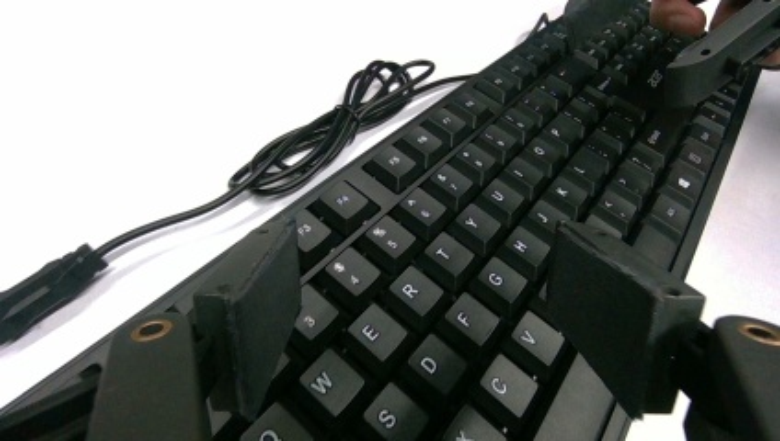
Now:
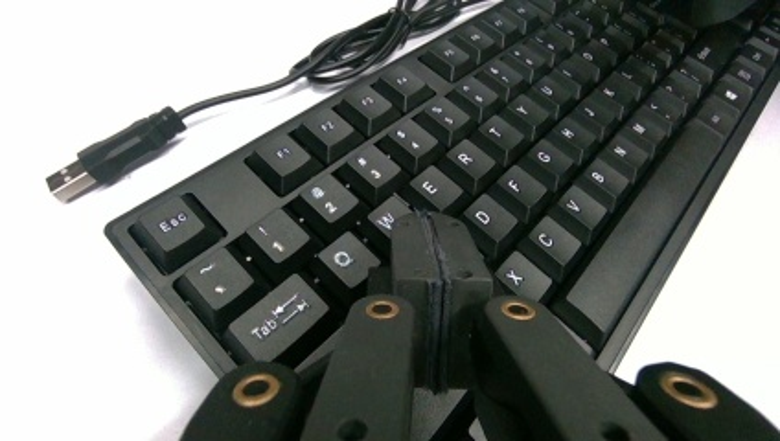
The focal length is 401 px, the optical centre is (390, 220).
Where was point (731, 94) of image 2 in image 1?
[683, 182]
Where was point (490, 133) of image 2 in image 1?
[437, 255]
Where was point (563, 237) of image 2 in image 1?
[519, 380]
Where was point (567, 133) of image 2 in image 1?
[520, 246]
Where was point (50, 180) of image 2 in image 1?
out of view
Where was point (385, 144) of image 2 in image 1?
[322, 279]
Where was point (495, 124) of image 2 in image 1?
[443, 243]
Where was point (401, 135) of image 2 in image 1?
[340, 268]
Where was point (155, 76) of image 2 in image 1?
[80, 197]
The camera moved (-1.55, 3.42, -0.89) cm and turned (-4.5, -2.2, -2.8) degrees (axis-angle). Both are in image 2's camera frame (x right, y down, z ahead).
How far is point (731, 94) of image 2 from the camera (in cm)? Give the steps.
Match in image 1: (683, 182)
Lens distortion: small
Corrected for the turn = (683, 182) rotated by (4.5, 2.2, 2.8) degrees = (713, 164)
Parallax in y = 164 - 94 = 70 px
Pixels from centre = 164 - 220 = -56 px
Depth = (focal length * move down - pixels from centre * move ahead) / parallax = (401 * 3.42 - (-56) * (-0.89)) / 70 = (1371.42 - 49.84) / 70 = 1321.58 / 70 = 18.9 cm
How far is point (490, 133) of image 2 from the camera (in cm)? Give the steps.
Match in image 1: (437, 255)
Lens distortion: small
Corrected for the turn = (437, 255) rotated by (4.5, 2.2, 2.8) degrees = (451, 226)
Parallax in y = 226 - 133 = 93 px
Pixels from centre = 226 - 220 = 6 px
Depth = (focal length * move down - pixels from centre * move ahead) / parallax = (401 * 3.42 - 6 * (-0.89)) / 93 = (1371.42 - (-5.34)) / 93 = 1376.76 / 93 = 14.8 cm
